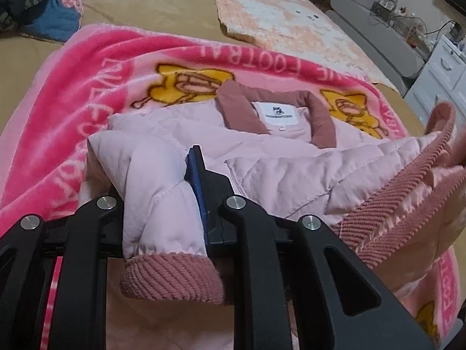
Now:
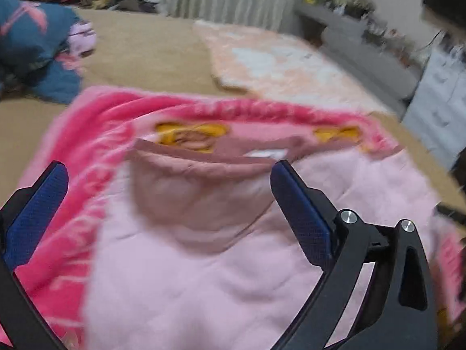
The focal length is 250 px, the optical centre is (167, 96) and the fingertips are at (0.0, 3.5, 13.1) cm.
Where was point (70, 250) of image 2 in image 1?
[58, 199]
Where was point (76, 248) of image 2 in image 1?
[64, 197]
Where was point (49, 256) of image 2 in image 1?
[35, 205]
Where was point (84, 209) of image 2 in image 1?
[75, 153]
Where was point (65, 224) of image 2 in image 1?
[53, 169]
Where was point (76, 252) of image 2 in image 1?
[64, 202]
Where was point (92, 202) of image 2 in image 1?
[84, 145]
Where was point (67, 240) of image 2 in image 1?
[55, 187]
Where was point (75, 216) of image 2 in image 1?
[65, 160]
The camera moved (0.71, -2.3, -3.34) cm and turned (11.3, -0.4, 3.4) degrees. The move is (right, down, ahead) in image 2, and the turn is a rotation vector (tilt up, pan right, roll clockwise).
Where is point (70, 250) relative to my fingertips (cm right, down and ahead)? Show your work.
In image 1: (58, 199)
Lens distortion: too large to triangulate
Depth by eye ≈ 25.9 cm
Right of the camera ≈ -12.5 cm
Down from the camera ≈ 19.8 cm
From the fingertips = (right, down, depth) - fingertips = (-12.5, 19.8, 25.9) - (0.0, 3.5, 13.1) = (-12.5, 16.3, 12.8) cm
Would closing now pinch that exact spot? no
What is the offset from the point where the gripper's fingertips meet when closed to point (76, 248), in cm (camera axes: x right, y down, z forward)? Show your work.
In image 1: (64, 197)
Lens distortion: too large to triangulate
Depth by eye ≈ 26.5 cm
Right of the camera ≈ -11.9 cm
Down from the camera ≈ 19.8 cm
From the fingertips = (right, down, depth) - fingertips = (-11.9, 19.8, 26.5) - (0.0, 3.5, 13.1) = (-11.9, 16.3, 13.4) cm
Would closing now pinch that exact spot? no
